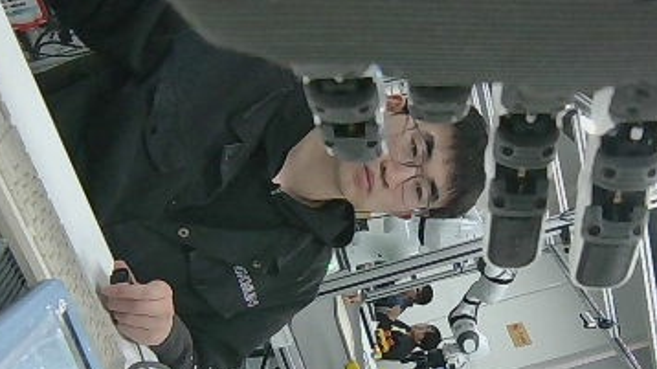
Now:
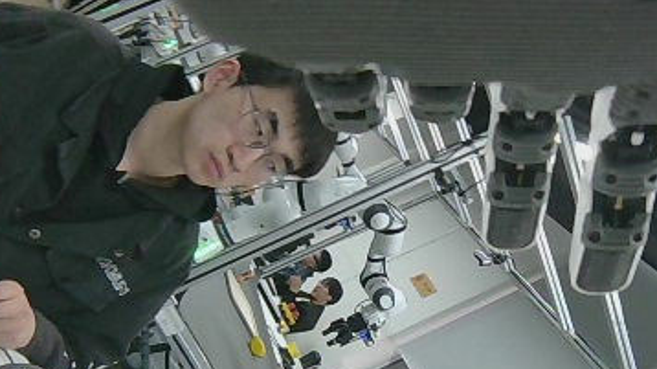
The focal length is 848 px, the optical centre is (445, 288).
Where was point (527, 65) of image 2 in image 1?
on the gripper
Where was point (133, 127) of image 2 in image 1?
[295, 143]
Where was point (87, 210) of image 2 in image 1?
[235, 219]
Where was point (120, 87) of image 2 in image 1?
[290, 103]
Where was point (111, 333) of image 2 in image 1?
[233, 341]
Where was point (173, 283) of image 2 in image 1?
[300, 303]
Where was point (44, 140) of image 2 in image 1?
[209, 147]
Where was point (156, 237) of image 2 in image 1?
[293, 255]
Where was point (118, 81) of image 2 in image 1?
[289, 98]
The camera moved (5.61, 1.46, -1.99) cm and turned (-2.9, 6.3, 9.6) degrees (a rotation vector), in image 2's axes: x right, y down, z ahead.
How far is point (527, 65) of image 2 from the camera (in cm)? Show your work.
In image 1: it moves with the camera, so can't triangulate
Depth ≈ 10.1 cm
